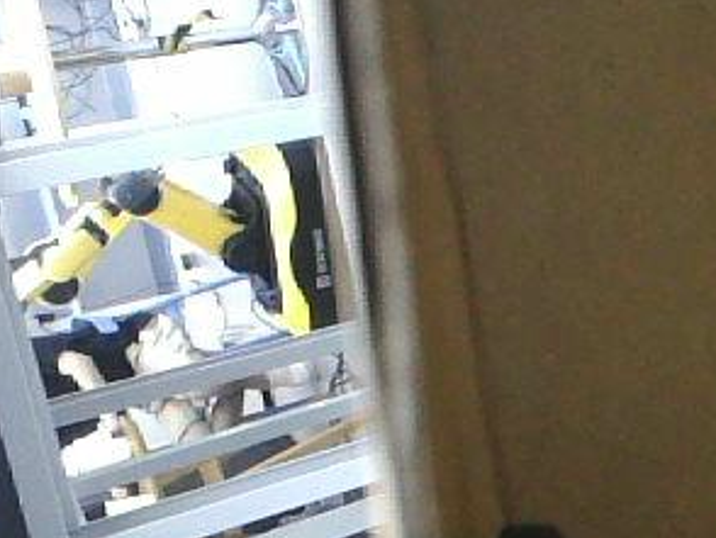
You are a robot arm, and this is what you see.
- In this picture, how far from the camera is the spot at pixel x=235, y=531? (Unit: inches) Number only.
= 78.2
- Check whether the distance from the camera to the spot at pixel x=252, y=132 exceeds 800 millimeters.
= yes
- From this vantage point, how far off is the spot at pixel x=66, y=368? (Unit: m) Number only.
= 3.659
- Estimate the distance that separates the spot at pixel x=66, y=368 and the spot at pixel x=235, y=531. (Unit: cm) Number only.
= 180.2
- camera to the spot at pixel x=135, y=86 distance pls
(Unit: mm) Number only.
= 4555
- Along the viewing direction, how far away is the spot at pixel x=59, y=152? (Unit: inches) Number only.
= 69.6
